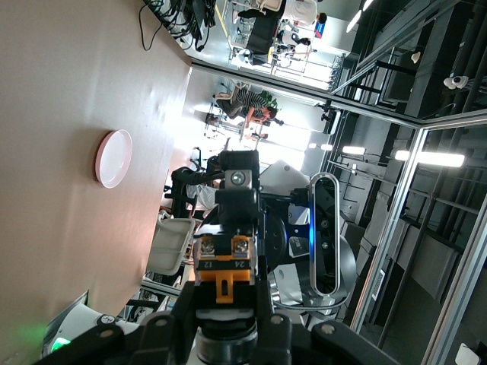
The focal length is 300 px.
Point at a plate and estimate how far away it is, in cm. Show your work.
Pixel: (114, 155)
Endpoints: (107, 187), (119, 130)
Size in the image = √((119 − 107)² + (187 − 130)²) = 58 px
Actual size ≈ 18.0 cm
Distance = focal length × actual size ÷ size in the image = 300 × 18.0 ÷ 58 = 93.1 cm
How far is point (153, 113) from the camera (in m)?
1.18
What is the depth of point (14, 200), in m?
0.58
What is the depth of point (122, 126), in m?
0.95
